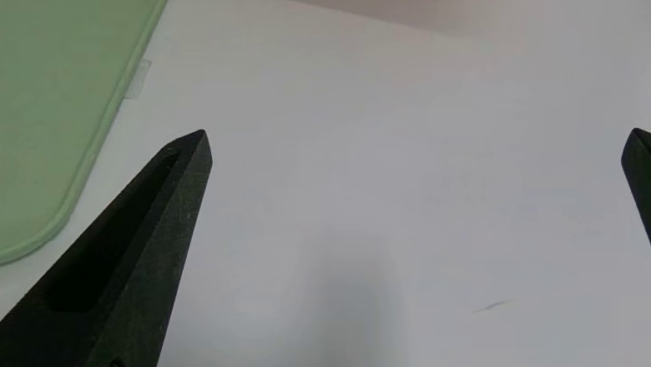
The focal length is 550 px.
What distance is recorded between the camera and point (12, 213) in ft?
0.806

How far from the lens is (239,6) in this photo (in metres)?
0.363

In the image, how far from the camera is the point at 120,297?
0.085m

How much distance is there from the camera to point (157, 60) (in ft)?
1.047

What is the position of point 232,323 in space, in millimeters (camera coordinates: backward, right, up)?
(-234, -39, -59)

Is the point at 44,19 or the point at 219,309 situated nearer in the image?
the point at 219,309

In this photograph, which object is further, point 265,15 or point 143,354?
point 265,15

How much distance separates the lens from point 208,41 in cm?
33.6

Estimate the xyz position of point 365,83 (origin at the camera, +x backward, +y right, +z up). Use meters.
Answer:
(-0.342, 0.026, 0.063)

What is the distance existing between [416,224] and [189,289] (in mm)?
117

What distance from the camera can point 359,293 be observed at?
0.252 meters

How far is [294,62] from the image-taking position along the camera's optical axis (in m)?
0.340

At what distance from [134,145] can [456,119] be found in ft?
0.618

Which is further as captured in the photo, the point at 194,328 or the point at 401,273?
the point at 401,273

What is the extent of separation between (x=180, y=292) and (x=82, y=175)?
2.93 inches

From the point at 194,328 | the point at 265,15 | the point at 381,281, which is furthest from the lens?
the point at 265,15

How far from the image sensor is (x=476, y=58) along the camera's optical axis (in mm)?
380

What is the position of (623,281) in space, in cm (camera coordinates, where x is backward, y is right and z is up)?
(-28.4, 16.2, -5.3)

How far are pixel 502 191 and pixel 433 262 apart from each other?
0.071m

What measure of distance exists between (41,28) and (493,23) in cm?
30.6

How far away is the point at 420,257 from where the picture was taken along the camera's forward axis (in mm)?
270

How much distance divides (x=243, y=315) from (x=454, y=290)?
0.332 feet

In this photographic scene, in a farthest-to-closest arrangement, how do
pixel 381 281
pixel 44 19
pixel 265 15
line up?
pixel 265 15 > pixel 44 19 > pixel 381 281
